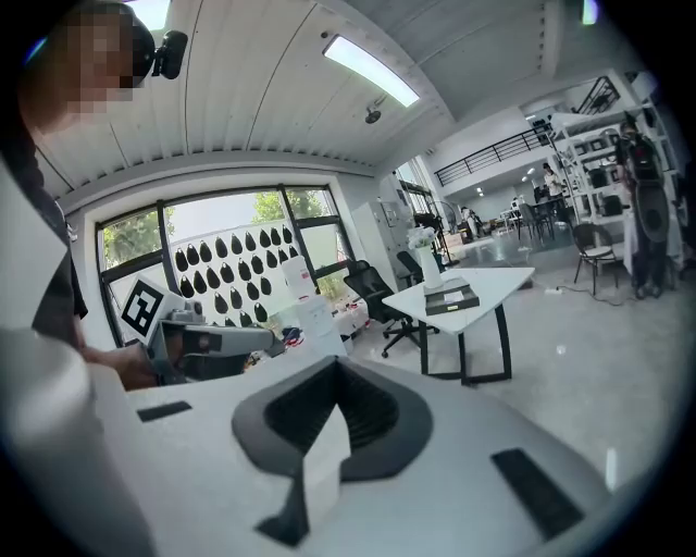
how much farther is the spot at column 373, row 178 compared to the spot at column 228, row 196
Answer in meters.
1.44 meters
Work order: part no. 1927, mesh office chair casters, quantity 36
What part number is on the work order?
The part number on the work order is 1927.
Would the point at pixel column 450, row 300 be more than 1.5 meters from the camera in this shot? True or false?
false
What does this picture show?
It is a fisheye view of a bright, open workspace with a gripper device in the foreground and a person at the left whose face is blurred out.
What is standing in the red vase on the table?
The vase is white, and it holds pale flowers.
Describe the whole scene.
A wide-angle camera looks out over a large indoor room with a pale, shiny floor and long ceiling lights. A white table with dark legs stands near some office chairs, and rows of dark objects hang on a white board by the windows. Shelves and a railed upper level are visible in the background on the right.
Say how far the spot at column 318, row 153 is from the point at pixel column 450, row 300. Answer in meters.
2.82 meters
